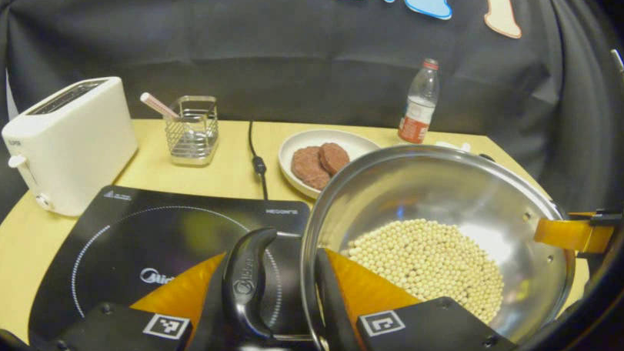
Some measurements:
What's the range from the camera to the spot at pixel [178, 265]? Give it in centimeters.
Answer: Roughly 18.6 centimeters.
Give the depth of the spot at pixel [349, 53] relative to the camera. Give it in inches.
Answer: I'd estimate 19.8 inches.
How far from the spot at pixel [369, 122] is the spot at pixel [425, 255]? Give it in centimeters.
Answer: Around 48.6 centimeters.
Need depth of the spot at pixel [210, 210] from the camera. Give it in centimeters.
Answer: Around 24.9 centimeters.
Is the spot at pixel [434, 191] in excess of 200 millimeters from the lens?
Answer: Yep
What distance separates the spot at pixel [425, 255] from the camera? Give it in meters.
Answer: Estimated at 0.207 meters.
